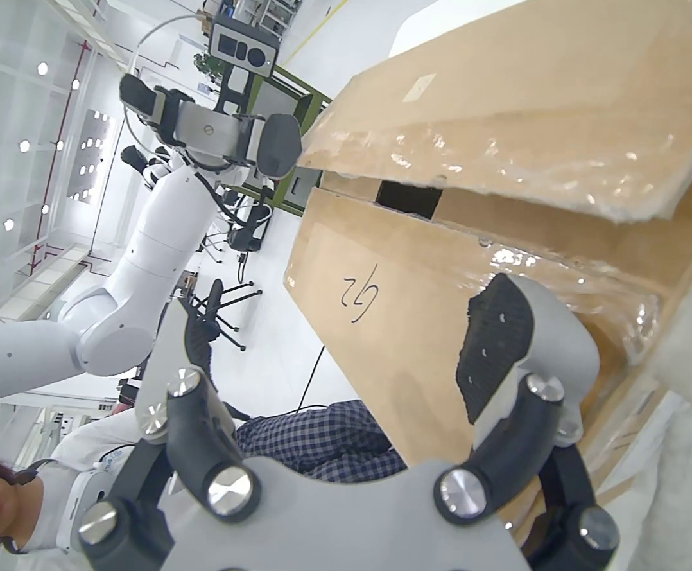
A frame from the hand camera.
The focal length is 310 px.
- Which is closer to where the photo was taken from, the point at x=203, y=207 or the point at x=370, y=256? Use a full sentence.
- Between the point at x=203, y=207 and the point at x=370, y=256, the lens is nearest to the point at x=370, y=256.
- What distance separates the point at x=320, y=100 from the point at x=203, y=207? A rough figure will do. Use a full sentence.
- The point at x=320, y=100 and the point at x=203, y=207 are 132 cm apart.
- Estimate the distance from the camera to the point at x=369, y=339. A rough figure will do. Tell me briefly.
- The camera depth at the point at x=369, y=339 is 21 cm.
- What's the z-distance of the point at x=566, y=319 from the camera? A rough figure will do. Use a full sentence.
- In camera coordinates, the point at x=566, y=319 has a depth of 8 cm.
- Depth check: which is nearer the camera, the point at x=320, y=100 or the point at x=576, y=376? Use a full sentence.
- Looking at the point at x=320, y=100 and the point at x=576, y=376, the camera sits closer to the point at x=576, y=376.
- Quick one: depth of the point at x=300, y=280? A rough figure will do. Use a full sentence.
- The point at x=300, y=280 appears at a camera distance of 34 cm.
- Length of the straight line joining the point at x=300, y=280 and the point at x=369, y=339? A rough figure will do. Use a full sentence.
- The distance from the point at x=300, y=280 to the point at x=369, y=339 is 16 cm.
